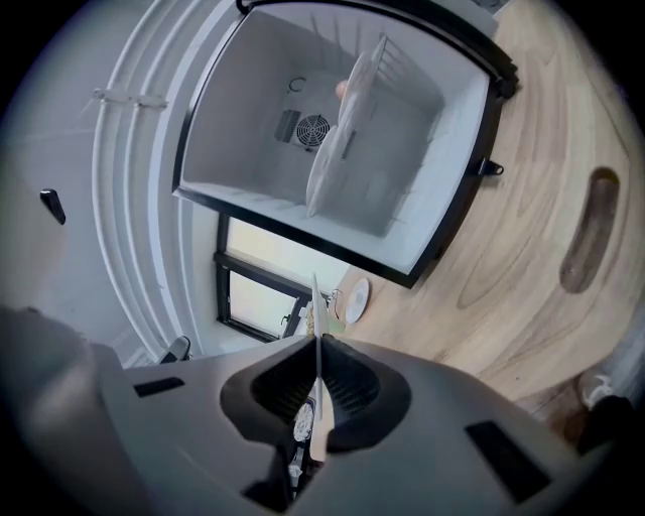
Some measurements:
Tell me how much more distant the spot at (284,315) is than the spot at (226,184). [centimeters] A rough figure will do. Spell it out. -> One hundred twenty-five centimetres.
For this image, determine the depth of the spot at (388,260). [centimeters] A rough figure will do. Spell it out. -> Twenty-one centimetres.
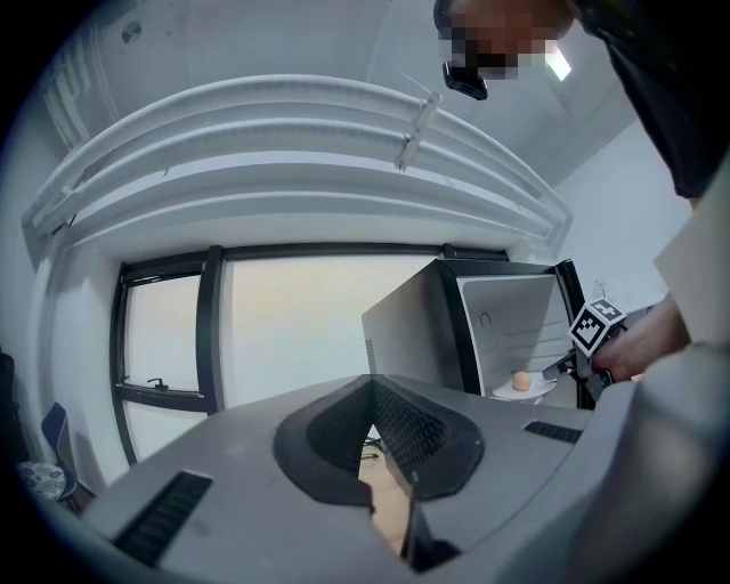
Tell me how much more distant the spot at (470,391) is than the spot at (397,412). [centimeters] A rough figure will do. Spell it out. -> Six centimetres.
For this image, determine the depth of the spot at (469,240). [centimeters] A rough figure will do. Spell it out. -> One hundred thirty-one centimetres.
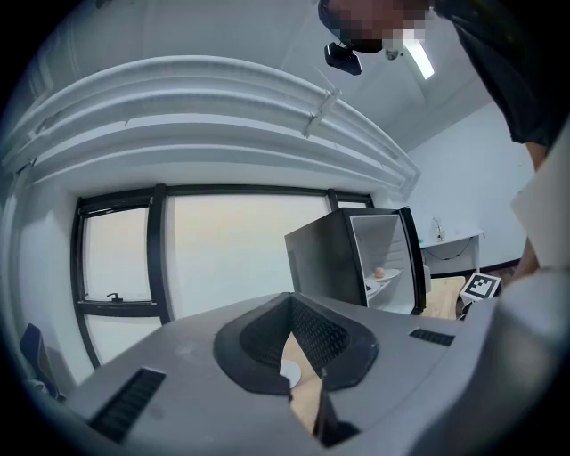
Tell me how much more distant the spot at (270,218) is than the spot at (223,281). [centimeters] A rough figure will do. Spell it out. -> Twenty-eight centimetres.
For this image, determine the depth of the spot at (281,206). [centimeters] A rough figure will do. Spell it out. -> One hundred twenty-six centimetres.
